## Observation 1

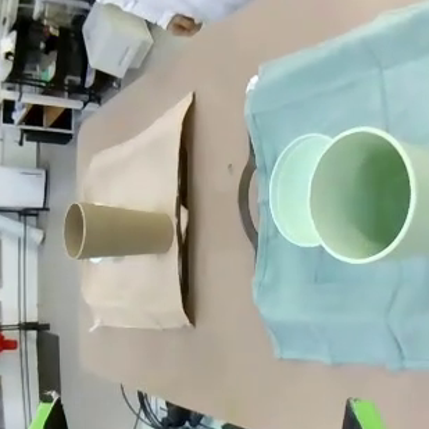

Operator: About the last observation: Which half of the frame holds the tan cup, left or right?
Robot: left
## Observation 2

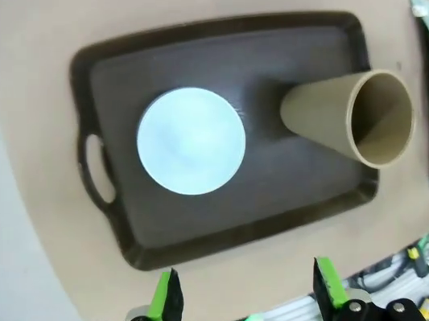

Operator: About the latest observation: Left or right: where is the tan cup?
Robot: right
